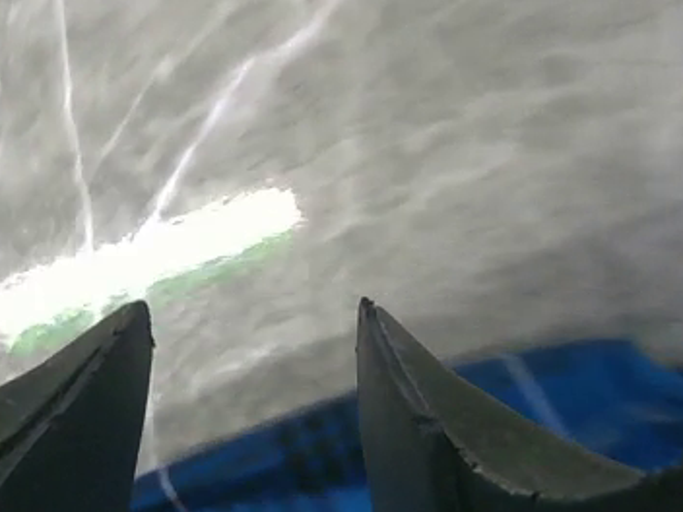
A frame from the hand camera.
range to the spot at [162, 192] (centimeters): 29.3
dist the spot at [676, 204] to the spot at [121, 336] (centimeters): 20.8
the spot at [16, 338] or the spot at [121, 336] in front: spot at [121, 336]
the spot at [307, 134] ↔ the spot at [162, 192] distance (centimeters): 6.2
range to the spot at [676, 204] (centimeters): 26.4
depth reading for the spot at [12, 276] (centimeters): 30.7
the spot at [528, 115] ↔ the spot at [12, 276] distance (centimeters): 21.3
